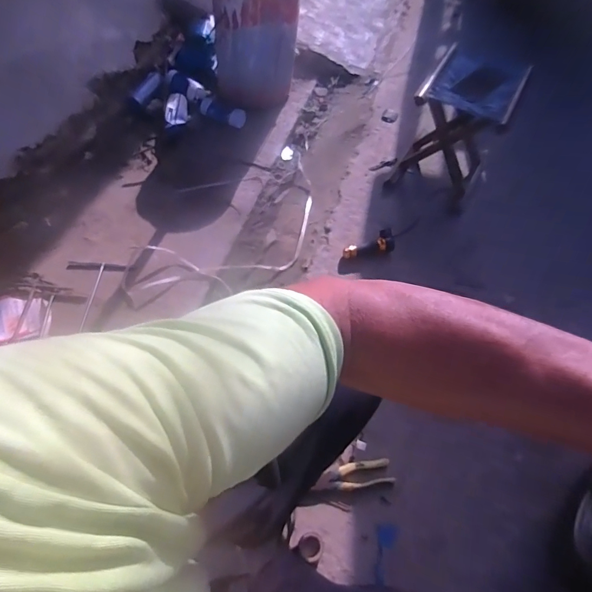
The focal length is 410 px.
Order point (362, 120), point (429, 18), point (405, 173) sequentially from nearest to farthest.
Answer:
point (405, 173) < point (362, 120) < point (429, 18)

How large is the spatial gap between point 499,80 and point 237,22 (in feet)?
2.593

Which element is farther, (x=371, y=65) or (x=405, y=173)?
(x=371, y=65)

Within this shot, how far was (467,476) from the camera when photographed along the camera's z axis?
2.674ft

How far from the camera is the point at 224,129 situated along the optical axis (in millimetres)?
1425

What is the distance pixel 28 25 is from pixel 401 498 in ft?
5.572

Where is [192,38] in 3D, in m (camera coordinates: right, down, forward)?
(-0.383, -0.941, 1.477)

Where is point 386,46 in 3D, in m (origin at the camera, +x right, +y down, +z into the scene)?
(0.385, -1.078, 1.806)

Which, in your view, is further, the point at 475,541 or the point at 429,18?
the point at 429,18

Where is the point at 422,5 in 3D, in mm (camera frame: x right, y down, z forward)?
(615, -1432, 2074)

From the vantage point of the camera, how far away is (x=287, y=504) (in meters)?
0.549

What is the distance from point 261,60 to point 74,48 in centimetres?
61.7

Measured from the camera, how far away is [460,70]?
1146mm

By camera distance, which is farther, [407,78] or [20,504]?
[407,78]

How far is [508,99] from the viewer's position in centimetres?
112.1

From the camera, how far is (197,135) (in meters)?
1.391

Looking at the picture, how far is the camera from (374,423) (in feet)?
2.882

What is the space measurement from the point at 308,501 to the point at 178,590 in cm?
72.0

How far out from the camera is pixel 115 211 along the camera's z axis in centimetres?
113.3

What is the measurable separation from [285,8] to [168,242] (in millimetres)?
797

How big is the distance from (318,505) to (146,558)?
77.0 centimetres

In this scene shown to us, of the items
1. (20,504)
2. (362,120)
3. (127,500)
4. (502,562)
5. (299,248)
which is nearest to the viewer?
(20,504)

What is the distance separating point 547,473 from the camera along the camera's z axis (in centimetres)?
78.2
